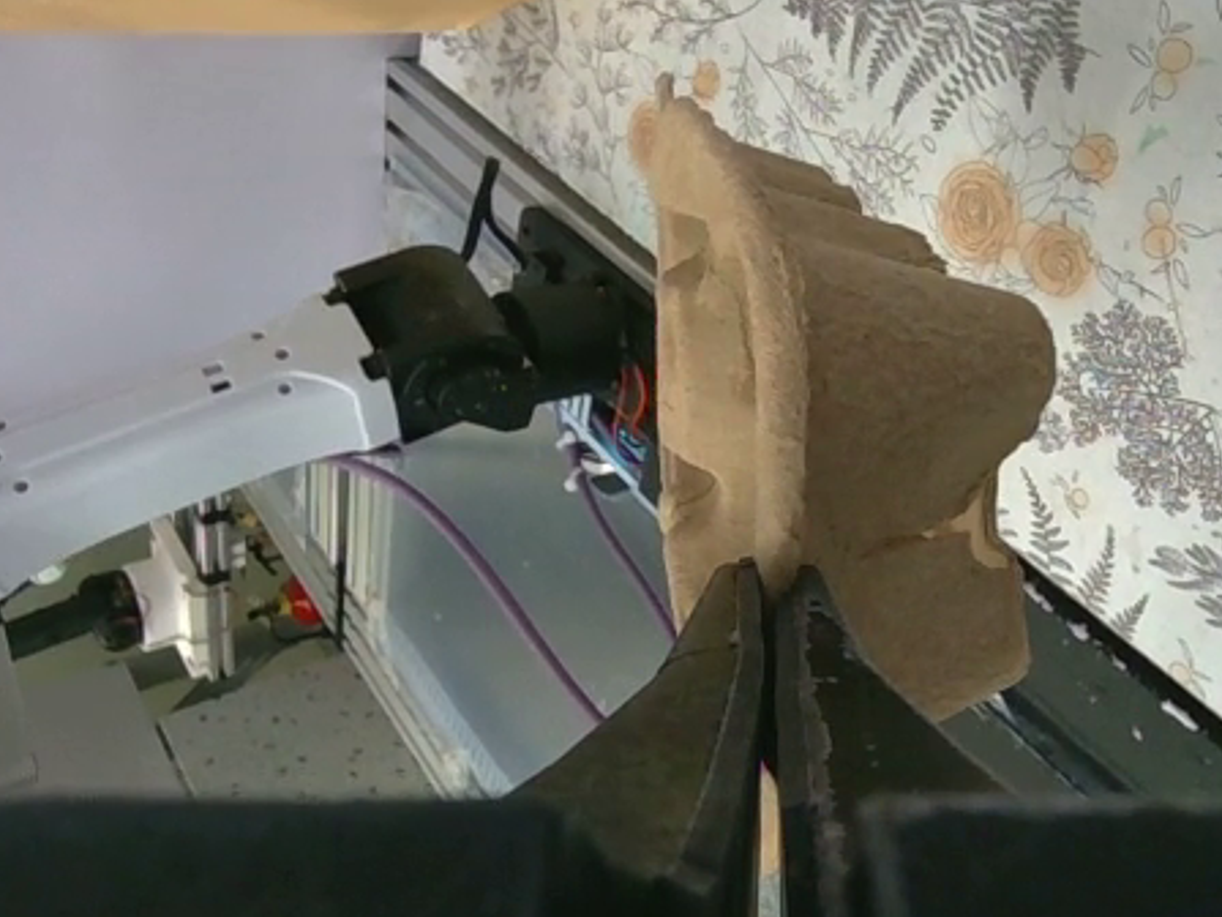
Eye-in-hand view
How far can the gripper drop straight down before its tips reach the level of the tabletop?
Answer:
0.275 meters
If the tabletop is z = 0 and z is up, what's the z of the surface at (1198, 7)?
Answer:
0.000 meters
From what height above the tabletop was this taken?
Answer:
0.366 meters
